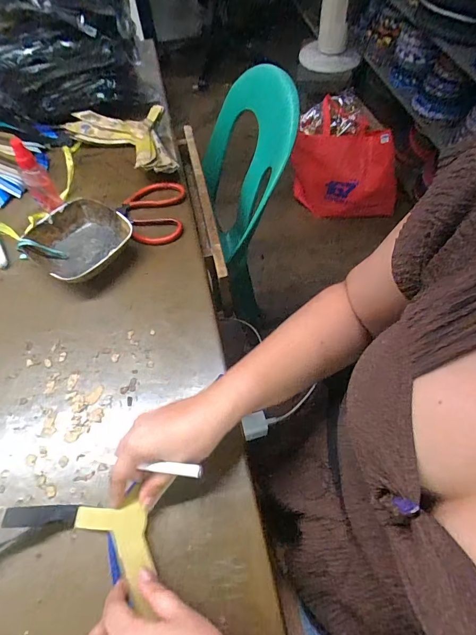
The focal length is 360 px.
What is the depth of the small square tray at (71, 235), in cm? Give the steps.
Opposite edges: (48, 274), (114, 209)
Real size ≈ 13.2 cm
Apparent size = √((114 - 48)² + (274 - 209)²) = 93 px
Distance from the camera = focal length · real size / apparent size = 360 · 13.2 / 93 = 51.1 cm
